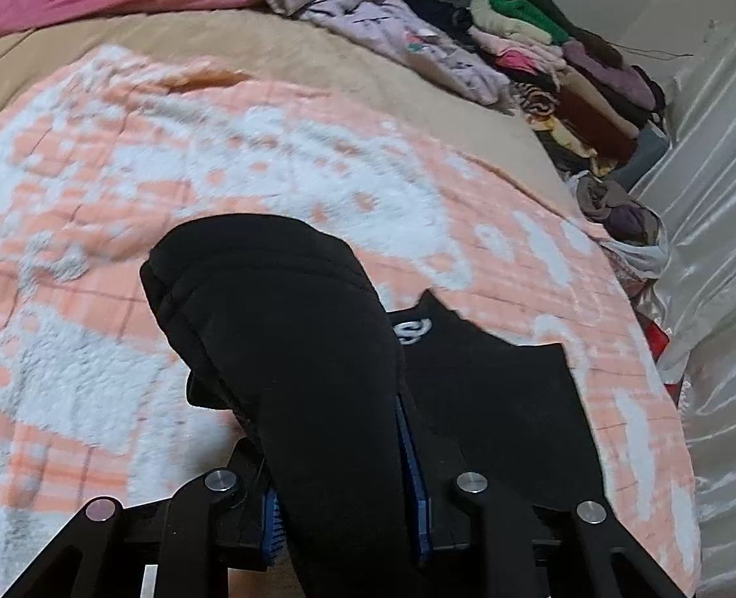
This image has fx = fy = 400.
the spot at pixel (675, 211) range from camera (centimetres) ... 143.8
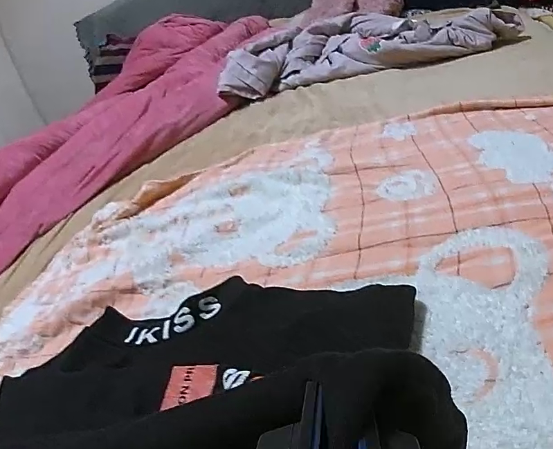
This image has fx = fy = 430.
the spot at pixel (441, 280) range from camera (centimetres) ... 28.3
